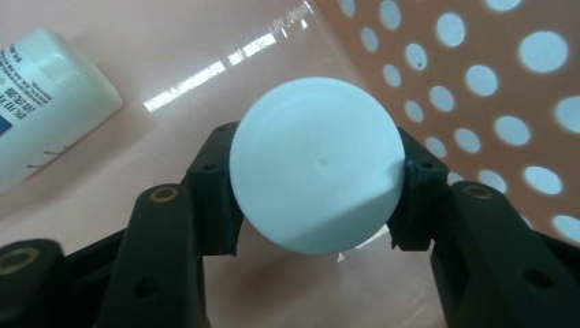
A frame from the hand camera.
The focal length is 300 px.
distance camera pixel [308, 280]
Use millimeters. 119 mm
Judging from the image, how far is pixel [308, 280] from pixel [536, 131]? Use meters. 0.089 m
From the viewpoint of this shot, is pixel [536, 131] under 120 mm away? Yes
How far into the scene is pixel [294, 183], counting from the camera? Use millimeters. 63 mm
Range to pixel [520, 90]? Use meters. 0.067 m
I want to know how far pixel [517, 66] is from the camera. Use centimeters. 6.5 cm
